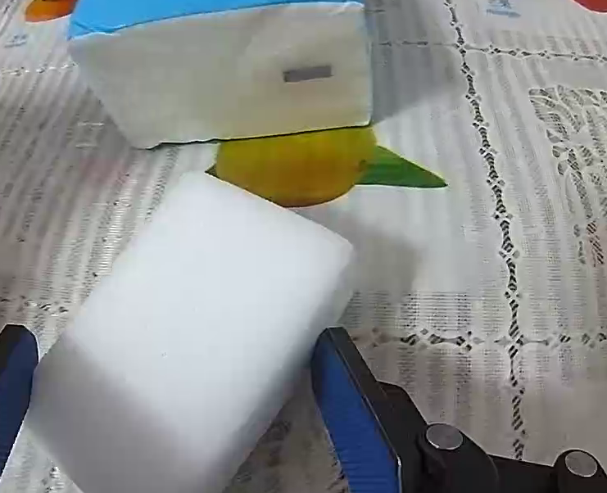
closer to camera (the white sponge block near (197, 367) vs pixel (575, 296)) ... The white sponge block near (197, 367)
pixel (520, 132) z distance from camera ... 17cm
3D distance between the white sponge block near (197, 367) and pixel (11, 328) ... 5cm
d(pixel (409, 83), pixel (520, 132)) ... 5cm
